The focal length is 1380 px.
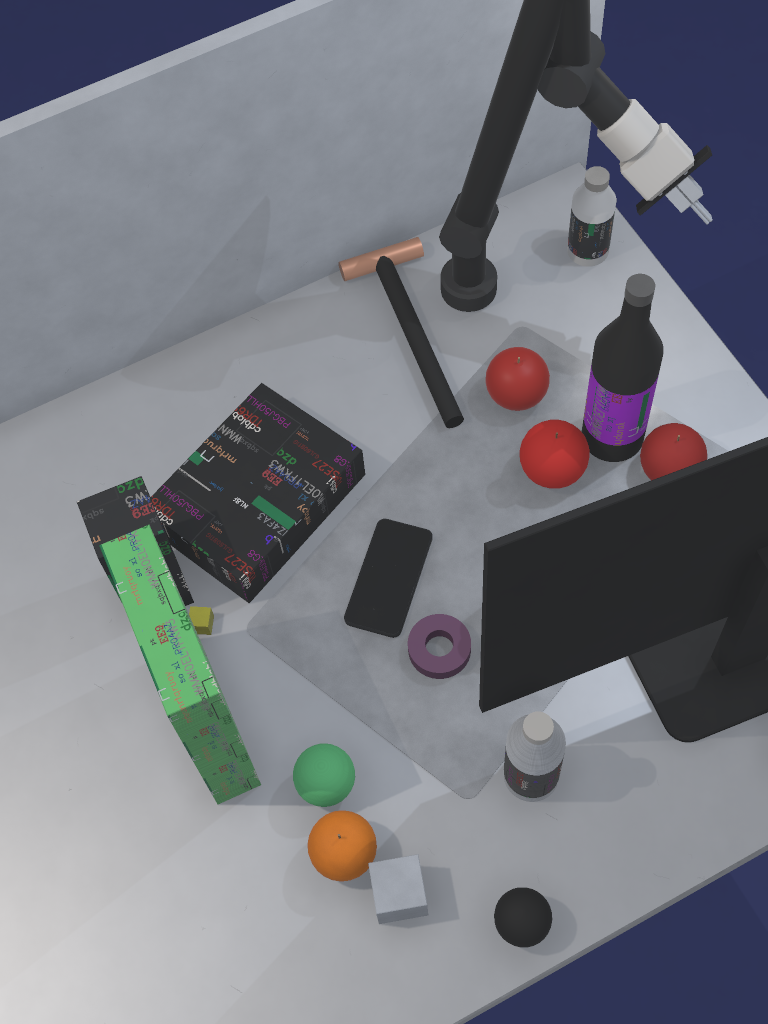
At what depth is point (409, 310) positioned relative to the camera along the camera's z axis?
1760mm

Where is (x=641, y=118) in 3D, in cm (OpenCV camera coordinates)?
(27.0, -41.2, 144.7)

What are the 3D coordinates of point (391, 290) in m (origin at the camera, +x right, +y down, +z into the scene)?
(0.010, -0.285, 1.778)

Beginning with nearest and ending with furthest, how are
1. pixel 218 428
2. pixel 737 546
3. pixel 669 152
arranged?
pixel 737 546, pixel 669 152, pixel 218 428

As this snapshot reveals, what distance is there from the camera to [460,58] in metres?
1.612

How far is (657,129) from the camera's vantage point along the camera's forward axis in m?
1.457

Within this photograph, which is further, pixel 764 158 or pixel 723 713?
pixel 764 158

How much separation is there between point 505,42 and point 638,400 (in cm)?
45.7

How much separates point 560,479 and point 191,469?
0.433 metres

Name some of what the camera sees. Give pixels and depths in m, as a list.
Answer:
- box (179,664): 1.266 m
- hammer (407,317): 1.754 m

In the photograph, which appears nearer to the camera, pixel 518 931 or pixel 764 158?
pixel 518 931

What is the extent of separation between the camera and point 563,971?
2121mm

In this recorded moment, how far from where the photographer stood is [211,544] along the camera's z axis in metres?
1.580

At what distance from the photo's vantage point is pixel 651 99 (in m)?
2.934

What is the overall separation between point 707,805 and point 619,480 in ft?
1.319

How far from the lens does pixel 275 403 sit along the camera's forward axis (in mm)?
1664

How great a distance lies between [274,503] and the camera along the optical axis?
1.600 meters

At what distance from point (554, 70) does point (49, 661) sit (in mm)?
856
